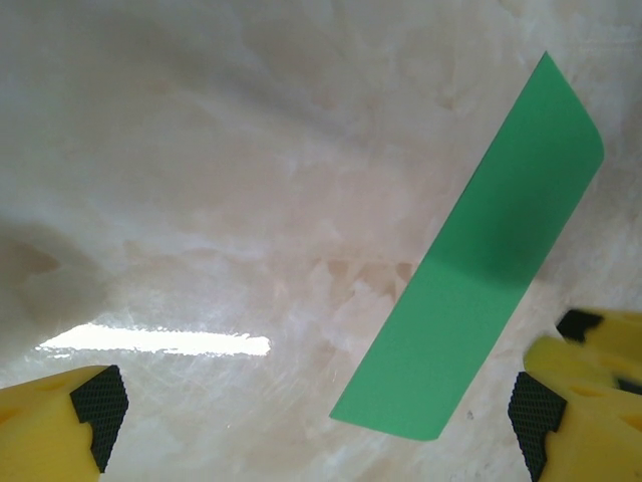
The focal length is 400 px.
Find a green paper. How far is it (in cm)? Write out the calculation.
Location: (492, 246)
Edge pixels: (381, 431), (578, 99)
Span in the image = √((578 − 381)² + (431 − 99)²) = 386 px
Actual span ≈ 19.9 cm
Depth = focal length × actual span / span in the image = 400 × 19.9 / 386 = 20.6 cm
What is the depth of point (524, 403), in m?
0.089
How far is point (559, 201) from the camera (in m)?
0.224
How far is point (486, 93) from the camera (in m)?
0.162
